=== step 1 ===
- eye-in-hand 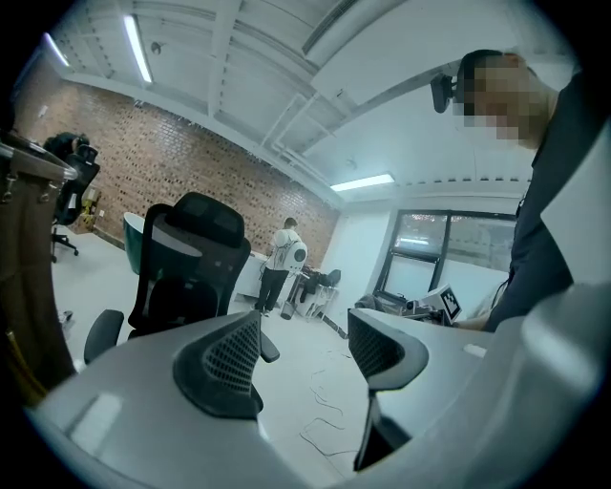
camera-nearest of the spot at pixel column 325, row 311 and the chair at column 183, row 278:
chair at column 183, row 278
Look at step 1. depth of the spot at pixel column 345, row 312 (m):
2.51
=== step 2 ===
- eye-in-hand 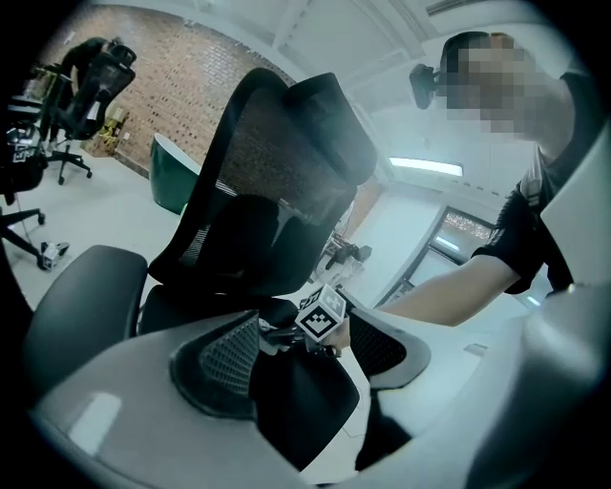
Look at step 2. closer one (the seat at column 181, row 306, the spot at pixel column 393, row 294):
seat at column 181, row 306
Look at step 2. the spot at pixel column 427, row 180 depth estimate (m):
2.19
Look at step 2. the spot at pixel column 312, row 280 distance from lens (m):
2.47
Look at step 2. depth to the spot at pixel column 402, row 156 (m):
2.14
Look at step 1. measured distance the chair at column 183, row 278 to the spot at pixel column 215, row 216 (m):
0.32
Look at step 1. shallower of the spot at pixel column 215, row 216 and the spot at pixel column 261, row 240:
spot at pixel column 215, row 216
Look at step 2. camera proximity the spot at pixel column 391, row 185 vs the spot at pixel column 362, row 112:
spot at pixel column 362, row 112
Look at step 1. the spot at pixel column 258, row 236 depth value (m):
2.67
